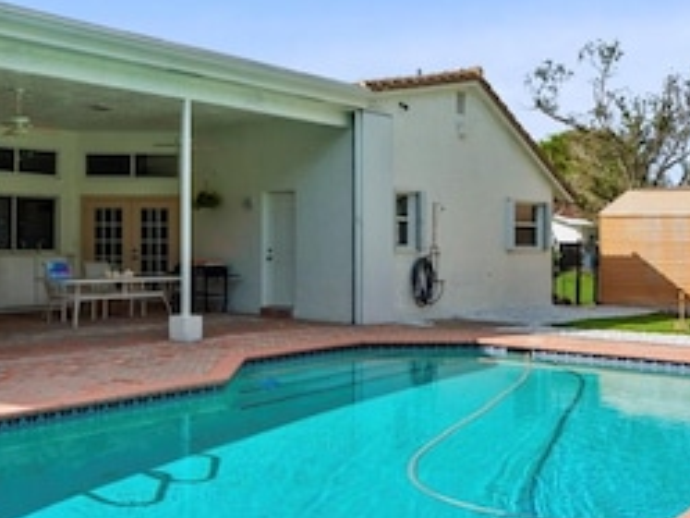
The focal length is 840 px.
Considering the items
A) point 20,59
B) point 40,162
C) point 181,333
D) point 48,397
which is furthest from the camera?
point 40,162

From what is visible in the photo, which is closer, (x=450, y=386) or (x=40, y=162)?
(x=450, y=386)

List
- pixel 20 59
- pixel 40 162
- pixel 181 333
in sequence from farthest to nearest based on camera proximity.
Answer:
pixel 40 162 → pixel 181 333 → pixel 20 59

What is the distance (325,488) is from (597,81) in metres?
31.0

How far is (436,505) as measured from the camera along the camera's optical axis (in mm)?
5471

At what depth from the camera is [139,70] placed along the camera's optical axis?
33.3 ft

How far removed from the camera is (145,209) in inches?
603

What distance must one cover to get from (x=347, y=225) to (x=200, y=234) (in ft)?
11.3

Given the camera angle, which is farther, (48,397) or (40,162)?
(40,162)

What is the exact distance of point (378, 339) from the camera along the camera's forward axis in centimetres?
1177

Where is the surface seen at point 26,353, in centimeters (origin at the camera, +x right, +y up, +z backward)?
(-372, -109, -949)

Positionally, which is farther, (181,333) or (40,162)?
(40,162)

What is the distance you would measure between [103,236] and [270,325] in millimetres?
4277

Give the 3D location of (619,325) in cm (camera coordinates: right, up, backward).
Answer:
(450, -109, -1428)

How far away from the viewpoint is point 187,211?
10.9 metres

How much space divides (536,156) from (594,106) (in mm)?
17531

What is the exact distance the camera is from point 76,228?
15.0 meters

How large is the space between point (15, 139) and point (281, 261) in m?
5.05

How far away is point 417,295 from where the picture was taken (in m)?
14.6

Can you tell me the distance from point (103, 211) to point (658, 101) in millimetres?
25499

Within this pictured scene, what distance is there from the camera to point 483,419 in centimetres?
794

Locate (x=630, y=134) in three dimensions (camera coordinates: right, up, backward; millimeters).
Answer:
(11104, 4927, -33759)

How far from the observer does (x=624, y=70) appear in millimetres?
33489
